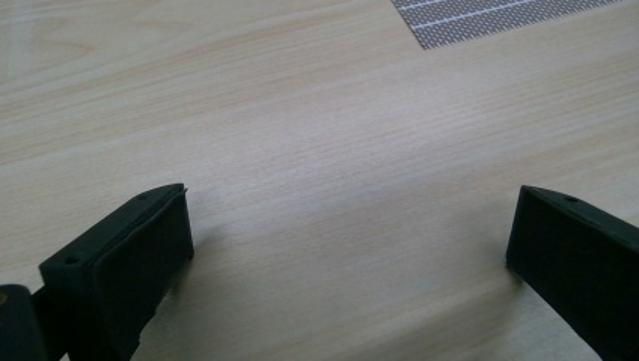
Which has more distance from the camera: the point at (x=537, y=223) or the point at (x=624, y=137)? -> The point at (x=624, y=137) sits farther back.
How far away does the point at (x=490, y=77) sit from the point where this was shot in centimetres? -> Estimated at 12.7 cm.
What's the depth of the point at (x=64, y=122) in this frame in centimetres? -> It's about 12.0 cm away.
Tell me the distance between the point at (x=513, y=36) and the point at (x=531, y=274). (Unit: centimetres) -> My estimate is 10.6 cm.
How far into the scene is the point at (x=514, y=190), counting from the camera in centimetres? -> The point at (x=514, y=190) sits about 10.6 cm away.
